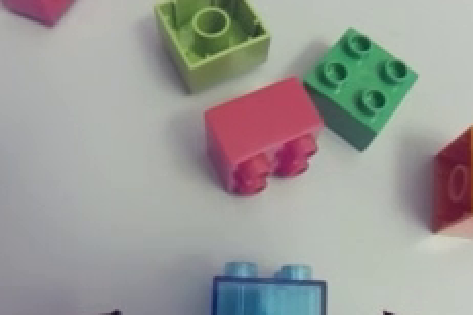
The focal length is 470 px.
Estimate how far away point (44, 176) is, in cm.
16.0
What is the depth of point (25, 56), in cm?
17.1
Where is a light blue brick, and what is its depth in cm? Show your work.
Pixel: (273, 309)
Opposite edges: (212, 304), (327, 308)
Size in pixels = √((327 − 212)² + (308 − 304)²) = 115 px
True size ≈ 3.1 cm
Depth = focal length × true size / size in pixels = 470 × 3.1 / 115 = 12.7 cm
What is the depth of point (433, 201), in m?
0.167
